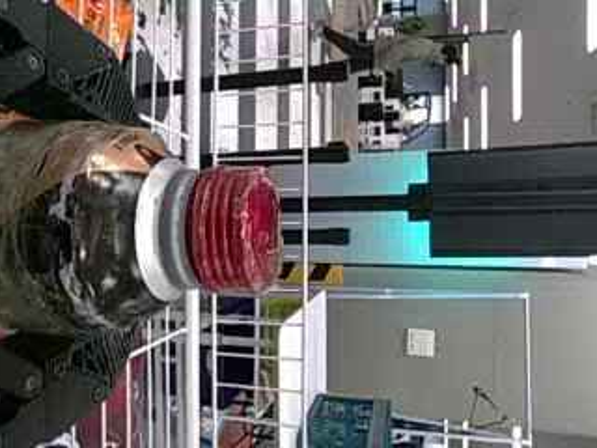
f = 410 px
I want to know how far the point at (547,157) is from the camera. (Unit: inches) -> Around 47.6 in.
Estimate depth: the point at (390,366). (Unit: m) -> Looks like 1.923 m.
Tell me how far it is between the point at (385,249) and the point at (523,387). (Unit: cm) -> Best guess: 84.0 cm.
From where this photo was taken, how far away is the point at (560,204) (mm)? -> The camera is 1130 mm from the point at (560,204).
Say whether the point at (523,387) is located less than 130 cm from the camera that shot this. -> No.
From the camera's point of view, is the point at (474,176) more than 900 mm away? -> Yes.
